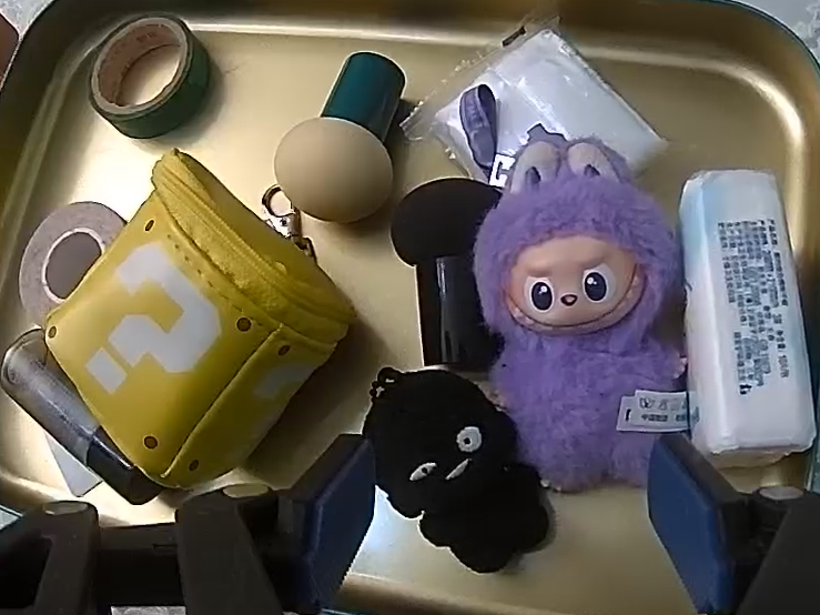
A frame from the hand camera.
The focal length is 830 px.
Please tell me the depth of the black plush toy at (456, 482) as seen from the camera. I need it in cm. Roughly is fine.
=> 21 centimetres
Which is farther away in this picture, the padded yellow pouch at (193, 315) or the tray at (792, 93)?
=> The tray
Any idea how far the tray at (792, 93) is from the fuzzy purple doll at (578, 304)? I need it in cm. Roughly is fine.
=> 12 centimetres
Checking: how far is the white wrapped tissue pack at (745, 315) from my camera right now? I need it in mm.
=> 202 millimetres
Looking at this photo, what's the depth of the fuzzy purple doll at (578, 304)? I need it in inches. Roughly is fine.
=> 8 inches
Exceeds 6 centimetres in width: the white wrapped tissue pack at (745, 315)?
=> No
